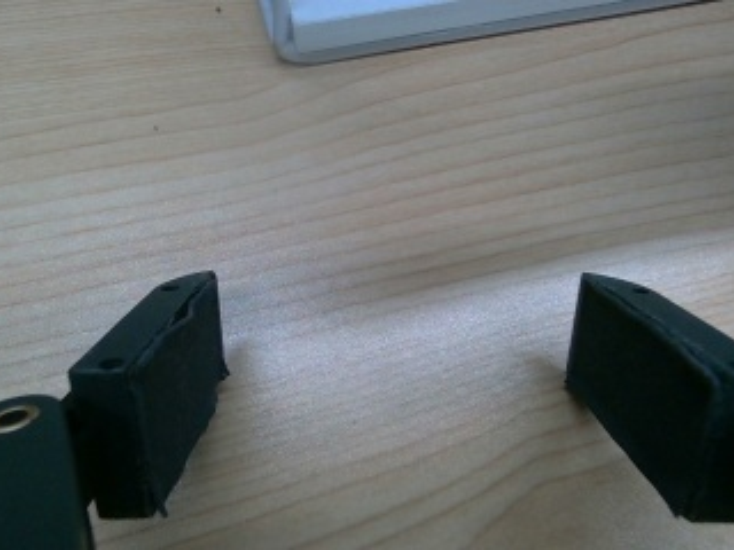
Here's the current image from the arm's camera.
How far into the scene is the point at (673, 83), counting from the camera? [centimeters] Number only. 15.3
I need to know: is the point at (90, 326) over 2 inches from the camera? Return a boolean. True
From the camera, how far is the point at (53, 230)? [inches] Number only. 4.7
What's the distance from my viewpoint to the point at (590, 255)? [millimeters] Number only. 122
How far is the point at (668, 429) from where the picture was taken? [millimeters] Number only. 69
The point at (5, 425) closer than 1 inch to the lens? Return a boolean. False
